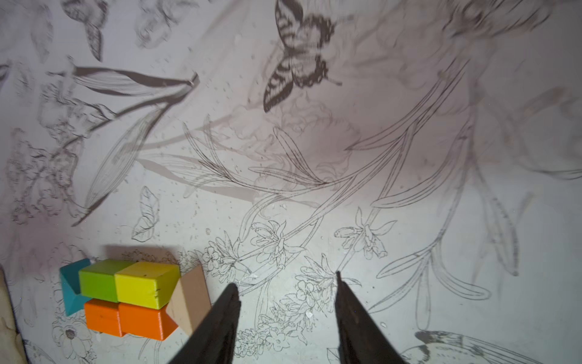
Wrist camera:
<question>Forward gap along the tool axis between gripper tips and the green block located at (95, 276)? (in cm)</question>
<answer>9.4 centimetres</answer>
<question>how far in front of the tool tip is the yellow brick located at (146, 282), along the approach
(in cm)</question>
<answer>7.5 centimetres</answer>
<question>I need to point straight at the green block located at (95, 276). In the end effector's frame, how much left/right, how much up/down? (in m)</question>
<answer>left 0.212 metres and down 0.105 metres</answer>
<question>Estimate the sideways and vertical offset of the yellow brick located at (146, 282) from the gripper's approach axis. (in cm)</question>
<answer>left 13.9 centimetres and down 8.9 centimetres</answer>
